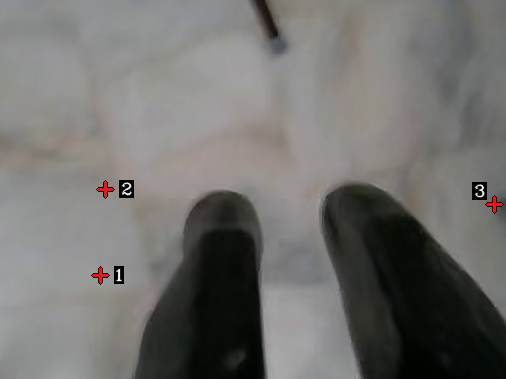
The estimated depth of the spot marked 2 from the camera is 0.661 metres.
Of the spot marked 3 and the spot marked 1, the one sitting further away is the spot marked 3.
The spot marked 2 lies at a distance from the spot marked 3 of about 0.675 metres.
